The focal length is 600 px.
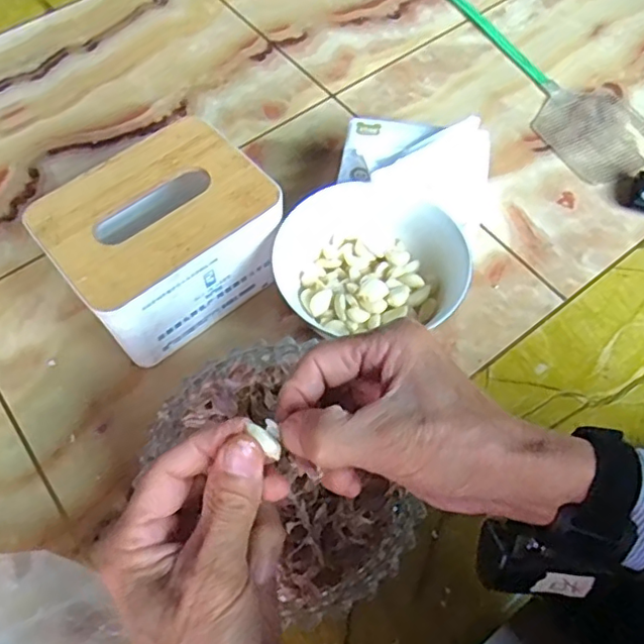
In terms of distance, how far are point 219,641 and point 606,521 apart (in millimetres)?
178

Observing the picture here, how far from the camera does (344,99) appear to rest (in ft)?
2.029

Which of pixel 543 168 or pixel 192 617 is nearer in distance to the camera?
pixel 192 617

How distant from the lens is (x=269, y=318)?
48.6 centimetres

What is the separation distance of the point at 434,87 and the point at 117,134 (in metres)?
0.327

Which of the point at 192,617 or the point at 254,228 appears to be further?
the point at 254,228

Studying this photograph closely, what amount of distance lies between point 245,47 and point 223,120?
0.382 feet

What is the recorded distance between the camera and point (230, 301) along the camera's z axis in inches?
18.91

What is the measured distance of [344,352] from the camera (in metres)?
0.288

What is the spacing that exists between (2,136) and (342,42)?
0.369m

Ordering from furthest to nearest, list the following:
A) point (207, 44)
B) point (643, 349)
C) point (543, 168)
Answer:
point (207, 44) > point (543, 168) > point (643, 349)

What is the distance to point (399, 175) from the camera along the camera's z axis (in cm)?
46.2

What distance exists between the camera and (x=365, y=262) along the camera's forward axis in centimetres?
46.3

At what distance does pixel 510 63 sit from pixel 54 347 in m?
0.533

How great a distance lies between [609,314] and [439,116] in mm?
252

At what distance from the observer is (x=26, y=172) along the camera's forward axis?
57.6cm

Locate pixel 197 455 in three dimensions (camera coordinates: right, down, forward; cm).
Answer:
(-5.7, 6.1, 27.3)

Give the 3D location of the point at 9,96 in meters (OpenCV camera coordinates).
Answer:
(-0.329, -0.237, 0.630)

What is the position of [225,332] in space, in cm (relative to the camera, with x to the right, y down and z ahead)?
(-7.9, 0.9, 48.8)

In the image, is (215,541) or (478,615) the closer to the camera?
(215,541)

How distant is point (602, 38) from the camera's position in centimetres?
66.7

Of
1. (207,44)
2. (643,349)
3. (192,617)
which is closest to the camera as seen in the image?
(192,617)

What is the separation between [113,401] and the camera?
456 millimetres
